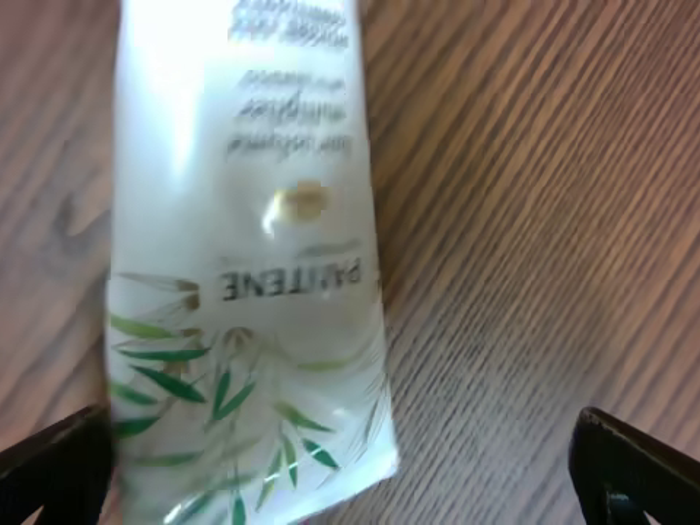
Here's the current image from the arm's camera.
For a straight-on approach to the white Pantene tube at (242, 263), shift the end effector 2.0 cm left and 3.0 cm up.
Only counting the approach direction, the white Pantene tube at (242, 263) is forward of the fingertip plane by 1.7 cm.
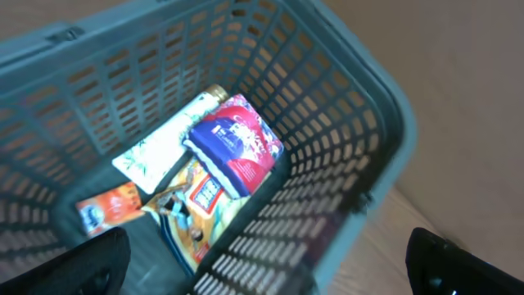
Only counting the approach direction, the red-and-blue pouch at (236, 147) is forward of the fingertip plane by 28.4 cm.
